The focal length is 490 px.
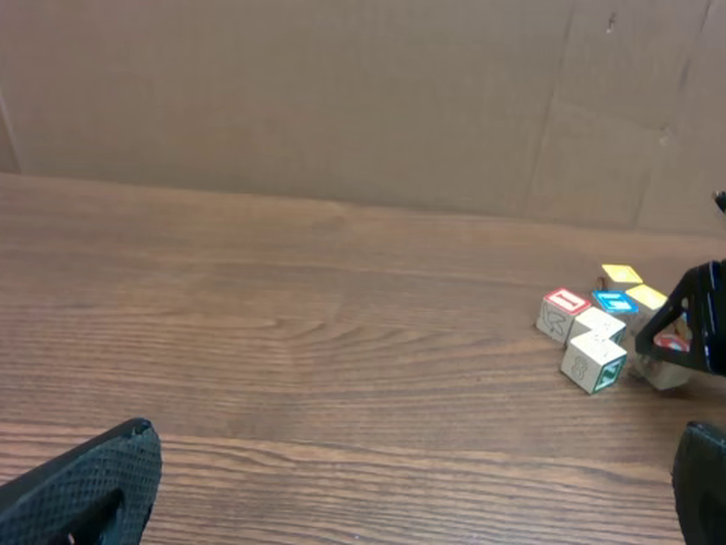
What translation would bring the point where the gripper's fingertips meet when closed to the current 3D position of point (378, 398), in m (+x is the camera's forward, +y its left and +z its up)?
(0.239, -0.003, -0.052)

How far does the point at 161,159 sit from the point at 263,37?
20.6 cm

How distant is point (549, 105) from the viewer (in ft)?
1.795

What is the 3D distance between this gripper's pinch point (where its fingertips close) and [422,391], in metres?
0.255

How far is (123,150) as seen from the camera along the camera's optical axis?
0.645 meters

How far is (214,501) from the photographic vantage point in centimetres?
26.7

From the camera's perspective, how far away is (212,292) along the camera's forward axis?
0.438m

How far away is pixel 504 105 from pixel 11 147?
0.619 m

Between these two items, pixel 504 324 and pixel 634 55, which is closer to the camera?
pixel 504 324

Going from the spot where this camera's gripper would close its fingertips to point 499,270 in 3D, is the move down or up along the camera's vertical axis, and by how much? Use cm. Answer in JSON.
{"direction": "up", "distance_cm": 3.6}

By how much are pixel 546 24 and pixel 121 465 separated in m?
0.568

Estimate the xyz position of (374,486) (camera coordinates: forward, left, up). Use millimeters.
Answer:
(276, -7, -120)

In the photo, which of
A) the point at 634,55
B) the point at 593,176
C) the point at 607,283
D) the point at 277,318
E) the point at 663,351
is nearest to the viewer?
the point at 663,351

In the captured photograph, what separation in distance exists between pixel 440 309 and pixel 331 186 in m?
0.268

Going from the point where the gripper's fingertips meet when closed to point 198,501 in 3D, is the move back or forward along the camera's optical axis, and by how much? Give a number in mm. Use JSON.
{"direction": "forward", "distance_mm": 172}

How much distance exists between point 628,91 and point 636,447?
41.2cm

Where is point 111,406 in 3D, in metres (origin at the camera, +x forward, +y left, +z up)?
(0.322, 0.157, -0.084)

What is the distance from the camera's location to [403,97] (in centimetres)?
56.5

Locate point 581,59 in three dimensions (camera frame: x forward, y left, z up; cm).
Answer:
(52.0, -24.2, 23.5)

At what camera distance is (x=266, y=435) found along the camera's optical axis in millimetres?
305

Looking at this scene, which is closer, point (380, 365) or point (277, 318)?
point (380, 365)

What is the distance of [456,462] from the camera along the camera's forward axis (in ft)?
0.954

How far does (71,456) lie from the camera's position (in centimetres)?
8.1

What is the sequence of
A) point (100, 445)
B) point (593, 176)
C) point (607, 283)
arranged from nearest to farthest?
point (100, 445), point (607, 283), point (593, 176)

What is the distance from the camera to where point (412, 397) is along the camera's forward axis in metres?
0.336

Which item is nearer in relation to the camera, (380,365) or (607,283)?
(380,365)

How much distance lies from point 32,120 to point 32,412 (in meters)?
0.470
